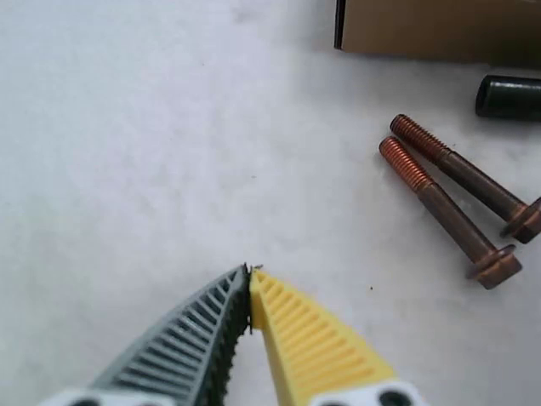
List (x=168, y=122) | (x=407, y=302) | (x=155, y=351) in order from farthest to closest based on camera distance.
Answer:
(x=168, y=122) → (x=407, y=302) → (x=155, y=351)

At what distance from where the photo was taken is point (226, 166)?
0.604 ft

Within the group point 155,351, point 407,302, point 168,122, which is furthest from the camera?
point 168,122

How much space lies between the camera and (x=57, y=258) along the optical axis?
180 mm

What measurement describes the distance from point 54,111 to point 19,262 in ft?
0.275

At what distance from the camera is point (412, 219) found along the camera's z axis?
0.534 feet

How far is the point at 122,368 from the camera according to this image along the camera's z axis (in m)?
0.087

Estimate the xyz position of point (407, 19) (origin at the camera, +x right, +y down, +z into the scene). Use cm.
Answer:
(6.4, -8.5, 17.9)

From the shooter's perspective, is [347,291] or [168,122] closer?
[347,291]

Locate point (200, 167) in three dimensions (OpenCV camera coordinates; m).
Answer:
(-0.034, -0.017, 0.186)

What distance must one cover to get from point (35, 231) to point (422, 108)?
19.4 cm

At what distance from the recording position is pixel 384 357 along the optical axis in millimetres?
146

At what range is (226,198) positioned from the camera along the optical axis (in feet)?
0.584

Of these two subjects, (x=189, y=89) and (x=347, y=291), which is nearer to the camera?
(x=347, y=291)

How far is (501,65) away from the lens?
186 mm

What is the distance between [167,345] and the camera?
97 mm

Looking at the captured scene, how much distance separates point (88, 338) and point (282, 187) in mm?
106

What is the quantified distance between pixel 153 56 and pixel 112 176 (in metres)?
0.075

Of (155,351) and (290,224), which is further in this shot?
(290,224)

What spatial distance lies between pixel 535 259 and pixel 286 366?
0.118 meters

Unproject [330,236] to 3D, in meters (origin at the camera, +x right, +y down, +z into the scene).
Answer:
(0.026, 0.014, 0.165)

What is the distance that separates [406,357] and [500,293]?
1.75 inches

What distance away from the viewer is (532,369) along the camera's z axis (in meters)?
0.138
